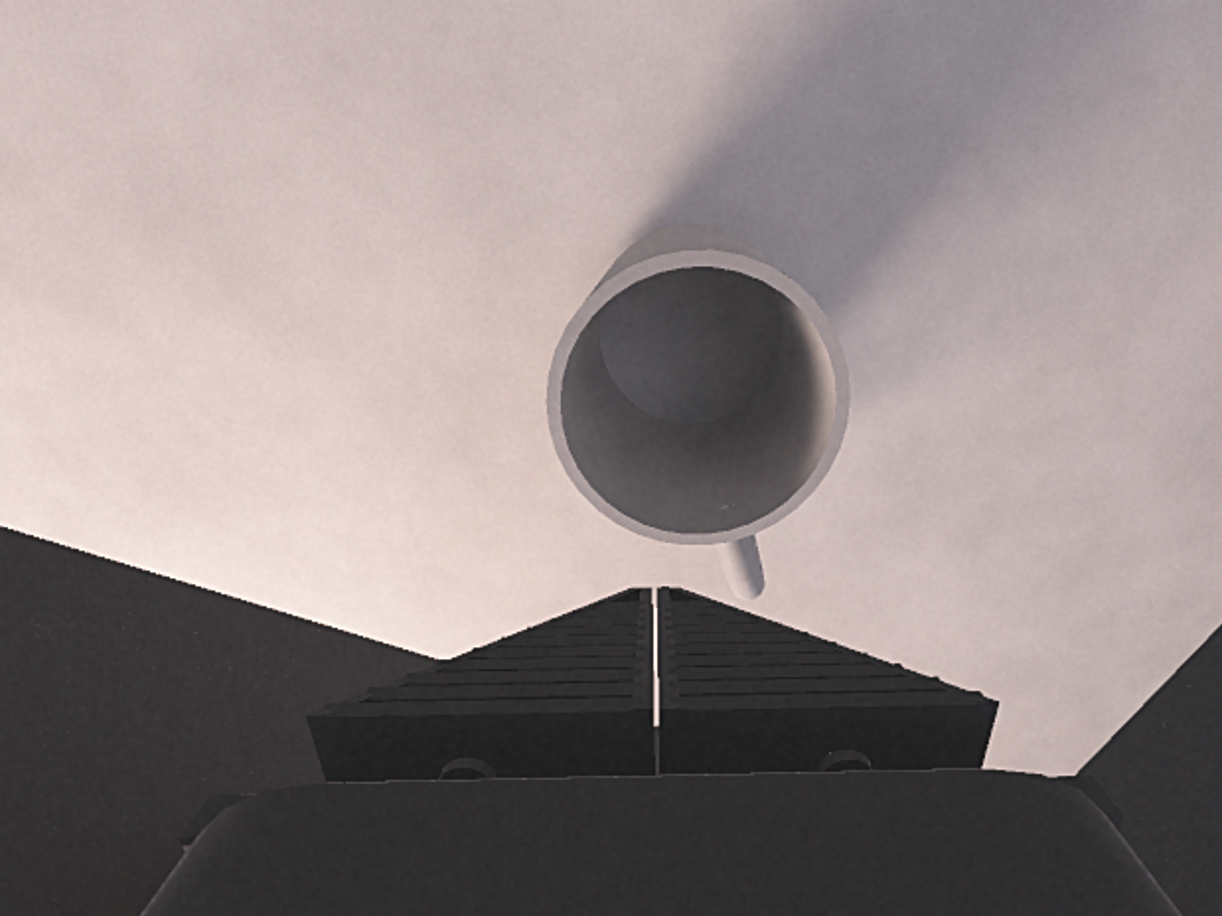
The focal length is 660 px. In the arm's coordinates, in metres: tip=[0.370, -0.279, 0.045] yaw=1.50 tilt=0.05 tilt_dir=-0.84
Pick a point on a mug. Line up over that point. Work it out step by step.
Mug: at (699, 395)
Going straight down, the gripper lands at: (666, 397)
Gap right in the image ≈ 0.012 m
Gap up in the image ≈ 0.001 m
Image right, in the arm's axes = (cos(yaw), sin(yaw)) = (cos(1.50), sin(1.50)) = (0.071, 0.997)
Image up, in the arm's axes = (-sin(yaw), cos(yaw)) = (-0.997, 0.071)
Move = gap right · image right + gap up · image up = 0.012 · (0.071, 0.997) + 0.001 · (-0.997, 0.071) = (0.000, 0.012) m
Goal = tip + move = (0.370, -0.279) + (0.000, 0.012) = (0.370, -0.267) m
Distance to move = √(0.000² + 0.012²) = 0.012 m
Lined up already (within 0.02 m)? 0.012 < 0.02, so yes
